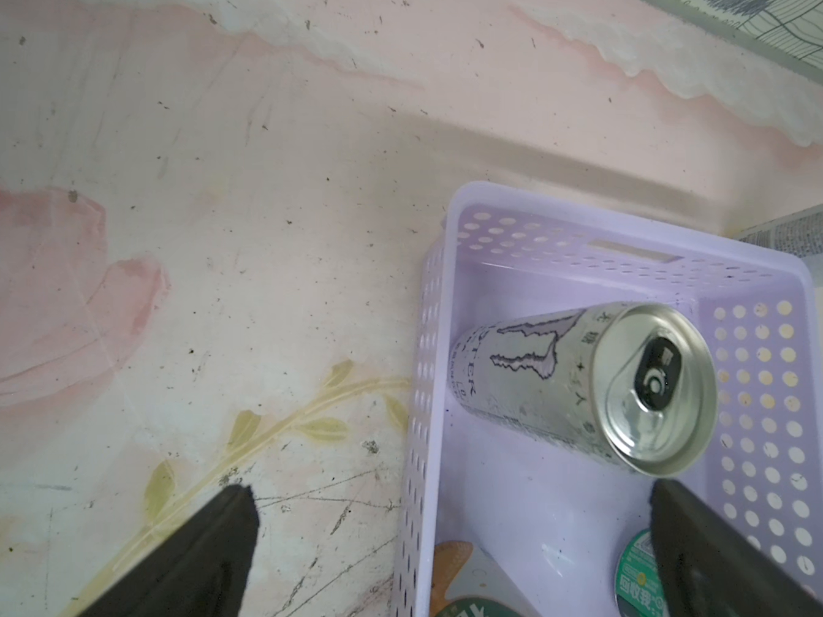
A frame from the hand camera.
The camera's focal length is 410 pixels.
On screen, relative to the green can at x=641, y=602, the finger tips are higher.
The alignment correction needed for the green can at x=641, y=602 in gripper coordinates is 11.6 cm right and 19.4 cm down.
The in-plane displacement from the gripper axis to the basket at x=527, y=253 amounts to 4.9 cm right and 2.3 cm down.
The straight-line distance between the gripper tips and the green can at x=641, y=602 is 23.8 cm.
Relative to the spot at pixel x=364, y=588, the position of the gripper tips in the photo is higher.
